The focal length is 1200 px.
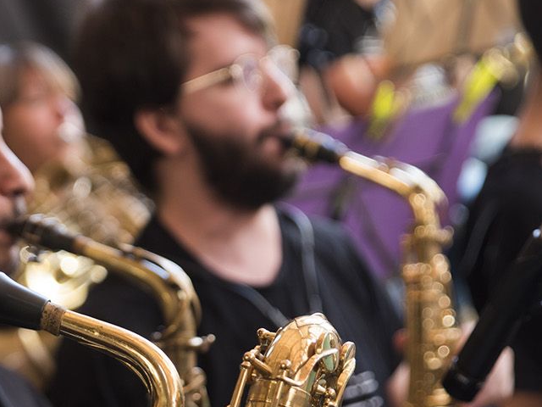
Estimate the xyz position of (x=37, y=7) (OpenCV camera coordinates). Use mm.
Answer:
(-1232, -1033, 6332)

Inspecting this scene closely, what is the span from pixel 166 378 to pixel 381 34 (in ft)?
13.7

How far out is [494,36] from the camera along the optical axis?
4.98 m

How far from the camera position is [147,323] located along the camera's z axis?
8.60 feet

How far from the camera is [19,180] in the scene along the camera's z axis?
8.11 ft

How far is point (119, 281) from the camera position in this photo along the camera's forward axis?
8.91ft

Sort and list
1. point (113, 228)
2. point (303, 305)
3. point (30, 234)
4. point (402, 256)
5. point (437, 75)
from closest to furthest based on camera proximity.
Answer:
point (30, 234) < point (303, 305) < point (402, 256) < point (113, 228) < point (437, 75)

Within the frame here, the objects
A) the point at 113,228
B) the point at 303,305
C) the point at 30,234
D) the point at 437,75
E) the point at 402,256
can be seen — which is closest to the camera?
the point at 30,234

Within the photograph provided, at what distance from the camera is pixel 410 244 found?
3125 mm

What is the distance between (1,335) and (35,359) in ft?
0.68

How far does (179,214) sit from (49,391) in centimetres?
63

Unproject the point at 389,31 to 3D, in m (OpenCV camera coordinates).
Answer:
(0.47, -0.68, 4.91)

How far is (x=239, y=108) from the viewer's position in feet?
10.2

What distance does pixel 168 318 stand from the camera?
8.50 ft

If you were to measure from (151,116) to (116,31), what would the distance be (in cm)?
25

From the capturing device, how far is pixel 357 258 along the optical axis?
318 centimetres

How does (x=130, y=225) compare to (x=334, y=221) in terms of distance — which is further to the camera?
(x=130, y=225)

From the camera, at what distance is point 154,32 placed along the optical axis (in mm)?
3164

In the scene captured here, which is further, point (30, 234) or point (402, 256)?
point (402, 256)

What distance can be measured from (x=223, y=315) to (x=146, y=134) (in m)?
0.62

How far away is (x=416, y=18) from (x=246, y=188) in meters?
2.05

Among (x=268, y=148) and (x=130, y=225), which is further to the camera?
(x=130, y=225)

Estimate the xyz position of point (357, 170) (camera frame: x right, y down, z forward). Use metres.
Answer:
(0.22, -0.08, 3.12)
